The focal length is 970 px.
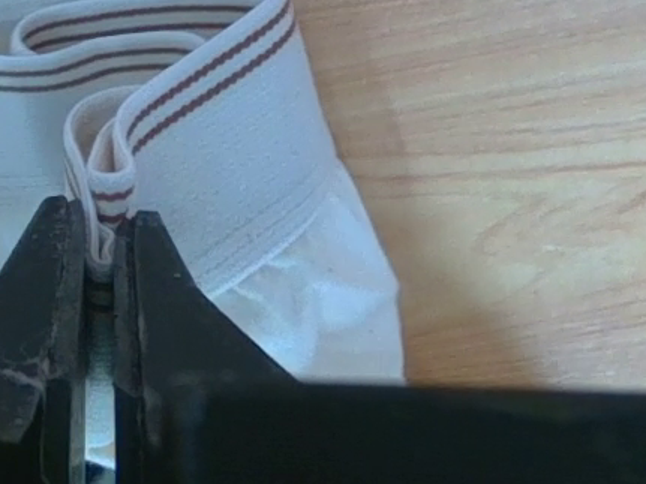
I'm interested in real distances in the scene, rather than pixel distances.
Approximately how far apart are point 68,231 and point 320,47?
7.4 centimetres

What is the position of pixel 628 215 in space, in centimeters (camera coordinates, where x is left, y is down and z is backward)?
(-5.7, -0.6, -20.3)

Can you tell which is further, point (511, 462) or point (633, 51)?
point (633, 51)

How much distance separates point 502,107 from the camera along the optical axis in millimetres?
190

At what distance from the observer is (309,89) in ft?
0.57

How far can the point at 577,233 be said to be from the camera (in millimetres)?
206

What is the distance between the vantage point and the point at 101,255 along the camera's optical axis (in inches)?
4.82

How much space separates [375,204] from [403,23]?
0.129 feet

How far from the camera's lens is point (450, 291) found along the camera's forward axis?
0.703ft

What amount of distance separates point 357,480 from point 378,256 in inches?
6.52

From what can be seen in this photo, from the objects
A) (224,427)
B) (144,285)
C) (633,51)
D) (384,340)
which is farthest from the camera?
(384,340)

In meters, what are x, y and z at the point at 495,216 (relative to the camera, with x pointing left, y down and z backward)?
(-0.033, -0.006, -0.204)

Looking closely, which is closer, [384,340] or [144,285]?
[144,285]

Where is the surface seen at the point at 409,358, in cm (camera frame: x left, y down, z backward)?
(-1.8, 2.5, -22.5)

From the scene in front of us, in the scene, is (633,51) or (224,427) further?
(633,51)

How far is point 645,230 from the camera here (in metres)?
0.20

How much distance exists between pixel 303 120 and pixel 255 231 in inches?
0.86

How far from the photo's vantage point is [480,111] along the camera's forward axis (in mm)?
190

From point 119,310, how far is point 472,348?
13.2cm

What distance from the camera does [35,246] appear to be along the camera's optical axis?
0.395 feet

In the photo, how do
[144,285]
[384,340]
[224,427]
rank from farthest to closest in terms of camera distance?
[384,340], [144,285], [224,427]

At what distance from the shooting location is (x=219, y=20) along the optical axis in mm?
176

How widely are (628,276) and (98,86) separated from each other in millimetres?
112
